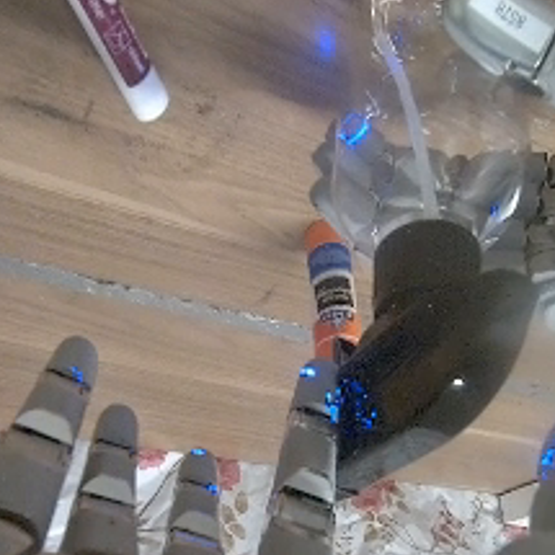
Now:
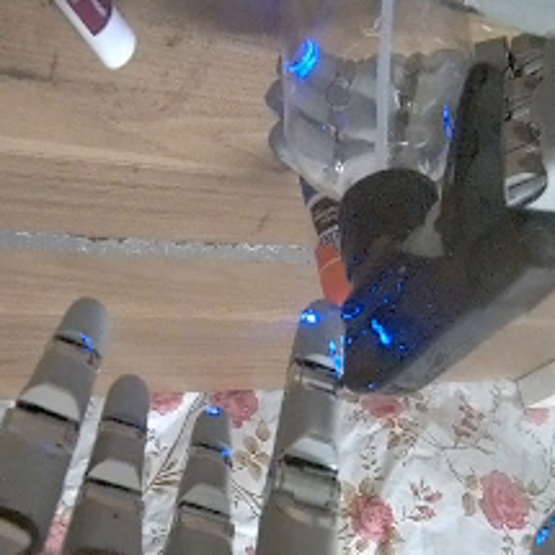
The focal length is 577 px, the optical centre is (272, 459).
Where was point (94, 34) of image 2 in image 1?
[129, 87]
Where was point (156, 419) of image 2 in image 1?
[138, 472]
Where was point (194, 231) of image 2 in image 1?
[200, 291]
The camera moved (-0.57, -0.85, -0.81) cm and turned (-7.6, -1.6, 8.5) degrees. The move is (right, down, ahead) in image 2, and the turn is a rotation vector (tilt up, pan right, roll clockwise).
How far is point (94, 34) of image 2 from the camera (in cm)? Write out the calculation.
Same point in image 1: (129, 87)
Lens distortion: small, but non-square pixels can throw off triangulation
Depth ≈ 23.9 cm
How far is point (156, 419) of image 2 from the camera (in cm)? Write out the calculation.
Same point in image 1: (138, 472)
Lens distortion: small
Without the rotation = (138, 472) rotated by (7.6, 1.6, -8.5) degrees = (152, 414)
Parallax in y = 414 - 419 = -5 px, too small to triangulate
Depth ≈ 65.8 cm
